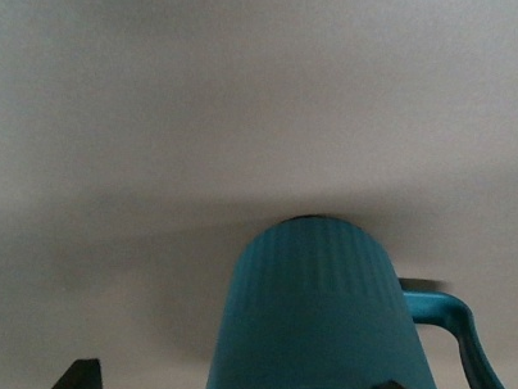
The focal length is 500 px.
Q1. From the wrist camera, does the handle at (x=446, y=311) show up left or right of the gripper?
A1. right

Q2. Moving forward 1.3 inches along where it's aimed, does the hand stay short of the handle?
A2. yes

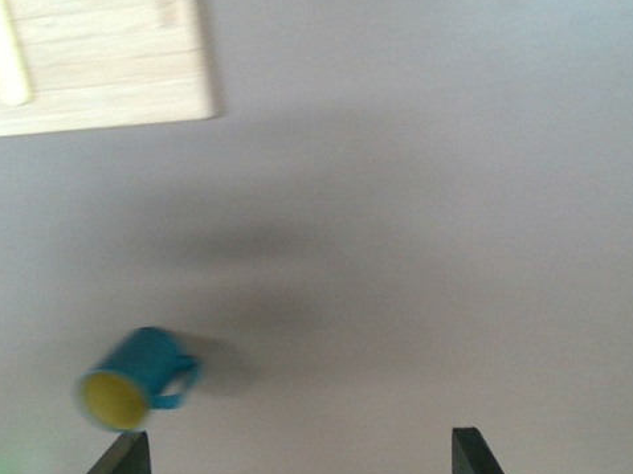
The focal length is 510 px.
Q3. From the wrist camera, does the cup show up left or right of the gripper?
A3. left

Q4. Moving forward 9 inches along where it's aimed, does the hand stay short of the cup?
A4. yes

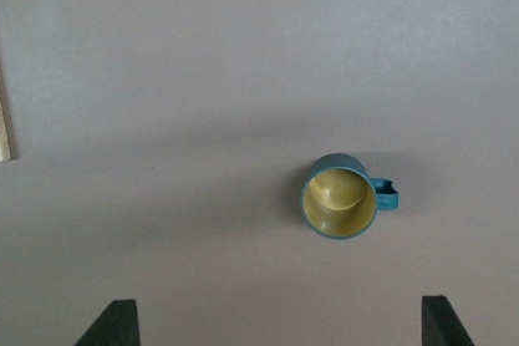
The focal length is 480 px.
Q5. From the wrist camera, does the cup show up left or right of the gripper?
A5. right

Q6. Moving forward 30 inches along where it's aimed, does the hand stay short of the handle?
A6. no

